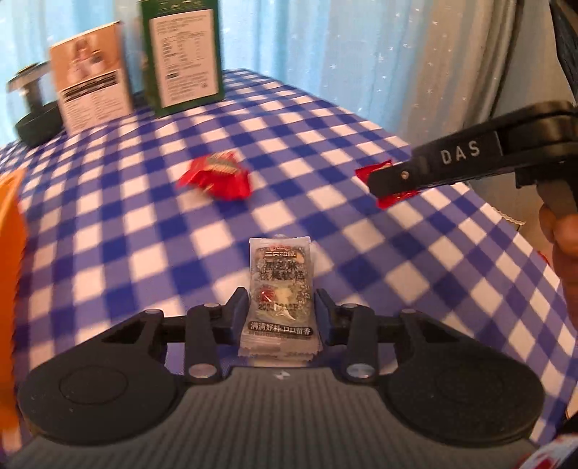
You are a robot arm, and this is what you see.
To fit around the red snack packet seen at 217,173, the fingers should spread 4.0 cm.
The camera sees the green box seen at 183,72 at a depth of 35.1 cm.
The distance between the lens and the red snack packet seen at 217,173 is 22.3 cm.
distance from the green box seen at 183,72 to the red snack packet seen at 217,173 is roughly 25.5 cm
